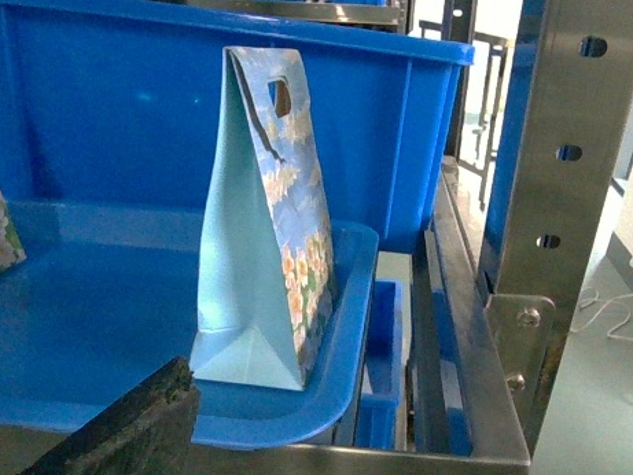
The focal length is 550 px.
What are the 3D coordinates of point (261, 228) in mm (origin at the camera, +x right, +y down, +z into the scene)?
(-24, -4, 244)

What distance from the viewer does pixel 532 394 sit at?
326mm

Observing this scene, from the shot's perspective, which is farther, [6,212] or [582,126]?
[6,212]

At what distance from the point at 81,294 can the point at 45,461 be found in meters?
0.31

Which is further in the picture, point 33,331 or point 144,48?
point 144,48

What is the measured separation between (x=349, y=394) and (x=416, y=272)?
22.1 cm

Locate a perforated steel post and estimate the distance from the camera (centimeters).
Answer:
[584,118], 25.0 centimeters

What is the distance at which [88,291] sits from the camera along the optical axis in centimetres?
36.4

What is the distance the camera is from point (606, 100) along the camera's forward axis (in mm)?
244

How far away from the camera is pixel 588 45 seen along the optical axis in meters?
0.24

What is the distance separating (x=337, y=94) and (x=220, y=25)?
9.1 centimetres

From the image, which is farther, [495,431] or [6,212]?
[6,212]

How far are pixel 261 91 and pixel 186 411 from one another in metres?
0.17

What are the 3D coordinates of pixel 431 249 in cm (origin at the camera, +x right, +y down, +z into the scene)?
(8.6, 0.9, 40.9)

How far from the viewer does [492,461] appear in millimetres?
185

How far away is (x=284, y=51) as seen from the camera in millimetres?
297

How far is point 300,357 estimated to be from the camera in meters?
0.26

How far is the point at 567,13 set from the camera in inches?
9.08

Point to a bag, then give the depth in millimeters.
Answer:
[269, 228], 241 millimeters
